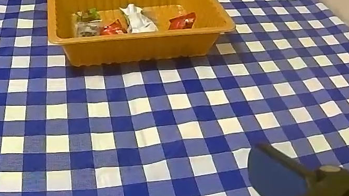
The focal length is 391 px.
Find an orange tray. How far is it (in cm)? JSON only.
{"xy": [139, 49], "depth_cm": 57.6}
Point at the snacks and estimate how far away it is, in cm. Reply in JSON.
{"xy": [131, 22], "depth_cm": 64.1}
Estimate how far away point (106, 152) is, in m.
0.451
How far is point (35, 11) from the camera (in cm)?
71.4
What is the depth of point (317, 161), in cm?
43.1
